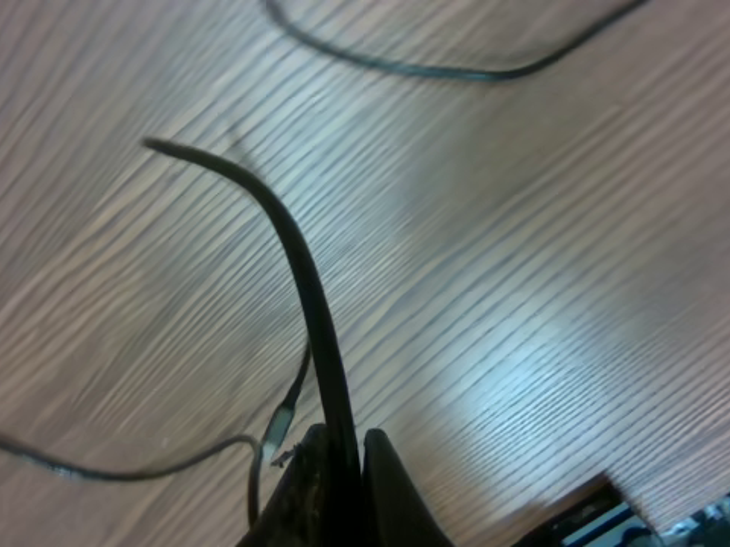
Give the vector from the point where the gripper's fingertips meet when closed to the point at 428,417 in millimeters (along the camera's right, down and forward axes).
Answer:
(44, 63, 241)

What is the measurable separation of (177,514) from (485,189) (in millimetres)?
323

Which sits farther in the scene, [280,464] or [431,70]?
[280,464]

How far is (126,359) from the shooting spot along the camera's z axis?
33.3cm

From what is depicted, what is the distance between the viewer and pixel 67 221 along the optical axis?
30.8cm

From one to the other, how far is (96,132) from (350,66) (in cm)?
15.7

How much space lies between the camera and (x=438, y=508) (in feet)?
1.17

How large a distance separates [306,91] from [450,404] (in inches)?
8.62

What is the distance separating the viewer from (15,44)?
0.28 meters

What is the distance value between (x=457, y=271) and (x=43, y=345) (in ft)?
0.93

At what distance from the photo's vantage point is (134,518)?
1.214 ft

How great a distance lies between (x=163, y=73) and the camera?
0.28 metres

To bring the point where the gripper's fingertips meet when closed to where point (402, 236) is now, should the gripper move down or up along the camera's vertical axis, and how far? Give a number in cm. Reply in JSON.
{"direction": "up", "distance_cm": 5.7}

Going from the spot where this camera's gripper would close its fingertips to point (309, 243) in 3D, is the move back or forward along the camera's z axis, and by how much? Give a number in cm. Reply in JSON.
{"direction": "forward", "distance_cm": 21.0}

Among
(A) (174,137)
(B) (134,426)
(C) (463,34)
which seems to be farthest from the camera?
(B) (134,426)

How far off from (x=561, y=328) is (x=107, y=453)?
32.9 centimetres

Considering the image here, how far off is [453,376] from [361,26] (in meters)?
0.22

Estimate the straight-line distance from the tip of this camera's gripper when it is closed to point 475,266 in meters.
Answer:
0.23

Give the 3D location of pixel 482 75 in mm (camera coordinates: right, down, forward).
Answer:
(66, -111, 274)

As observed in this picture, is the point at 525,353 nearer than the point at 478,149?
No

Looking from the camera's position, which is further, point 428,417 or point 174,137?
point 428,417

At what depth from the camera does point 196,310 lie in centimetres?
32.1

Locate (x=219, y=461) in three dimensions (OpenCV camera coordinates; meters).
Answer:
(-0.104, 0.135, 0.352)

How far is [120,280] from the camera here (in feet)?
1.04

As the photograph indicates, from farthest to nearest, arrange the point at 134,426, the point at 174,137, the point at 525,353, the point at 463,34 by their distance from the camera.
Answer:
the point at 134,426
the point at 525,353
the point at 174,137
the point at 463,34

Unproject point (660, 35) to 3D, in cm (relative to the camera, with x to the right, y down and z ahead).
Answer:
(16.0, -12.9, 26.5)

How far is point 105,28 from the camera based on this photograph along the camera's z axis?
0.28 m
